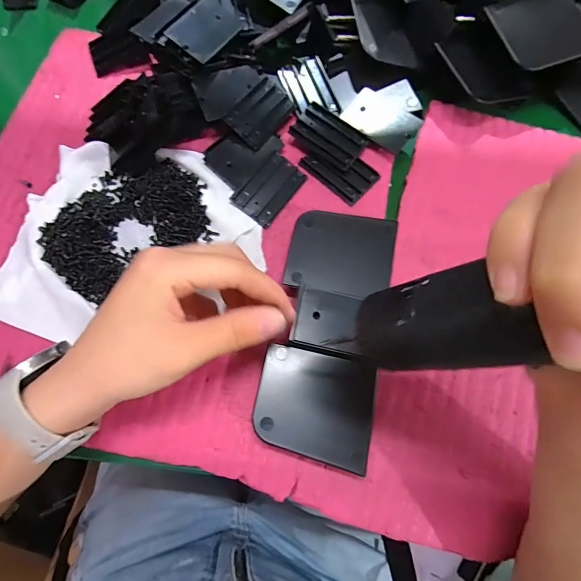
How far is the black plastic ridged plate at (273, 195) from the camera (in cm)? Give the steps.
Edges: (289, 163), (248, 215)
Physical size: about 5.0 cm
Size in pixels = sqrt((289 - 248)^2 + (215 - 163)^2) = 66 px
Focal length: about 400 px
Distance from the camera = focal length * physical size / size in pixels = 400 * 5.0 / 66 = 30.3 cm
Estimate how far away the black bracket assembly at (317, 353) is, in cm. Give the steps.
Edges: (341, 214), (307, 457)
Physical size: about 15.5 cm
Size in pixels = sqrt((341 - 307)^2 + (457 - 214)^2) = 245 px
Distance from the camera = focal length * physical size / size in pixels = 400 * 15.5 / 245 = 25.3 cm
